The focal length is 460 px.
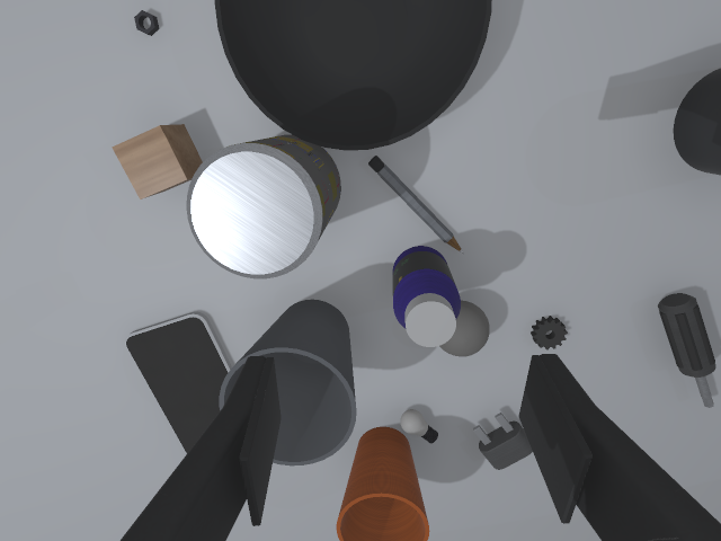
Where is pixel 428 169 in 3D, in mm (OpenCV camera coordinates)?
(50, -74, 338)

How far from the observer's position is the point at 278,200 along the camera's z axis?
0.787 feet

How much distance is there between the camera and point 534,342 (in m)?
0.38

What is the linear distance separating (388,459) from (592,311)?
0.657 feet

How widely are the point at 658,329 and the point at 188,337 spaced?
0.38 metres

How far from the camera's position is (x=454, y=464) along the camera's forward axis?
42.1 cm

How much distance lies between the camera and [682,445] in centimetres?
40.0

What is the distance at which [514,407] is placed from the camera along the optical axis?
398 mm

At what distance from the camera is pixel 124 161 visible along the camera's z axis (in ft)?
1.02

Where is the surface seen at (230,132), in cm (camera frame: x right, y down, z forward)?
(-9.6, -10.1, 33.8)

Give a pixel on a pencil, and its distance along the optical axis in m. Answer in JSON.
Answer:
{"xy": [414, 202], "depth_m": 0.338}

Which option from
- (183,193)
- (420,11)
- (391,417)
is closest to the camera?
(420,11)

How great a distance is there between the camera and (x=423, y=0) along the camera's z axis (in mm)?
298

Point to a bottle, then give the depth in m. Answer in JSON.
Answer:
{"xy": [425, 295], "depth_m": 0.278}

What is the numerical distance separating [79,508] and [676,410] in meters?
0.57

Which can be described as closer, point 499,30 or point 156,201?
point 499,30

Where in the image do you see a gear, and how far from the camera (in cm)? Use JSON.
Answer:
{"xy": [546, 327], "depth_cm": 36.4}

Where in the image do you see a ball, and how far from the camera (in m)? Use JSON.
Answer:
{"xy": [468, 331], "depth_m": 0.332}

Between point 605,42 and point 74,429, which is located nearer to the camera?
point 605,42

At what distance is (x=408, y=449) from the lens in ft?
1.30

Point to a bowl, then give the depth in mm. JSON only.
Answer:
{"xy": [353, 63], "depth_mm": 314}

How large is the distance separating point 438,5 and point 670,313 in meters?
0.27

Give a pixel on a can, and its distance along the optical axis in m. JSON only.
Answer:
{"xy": [263, 204], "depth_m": 0.241}
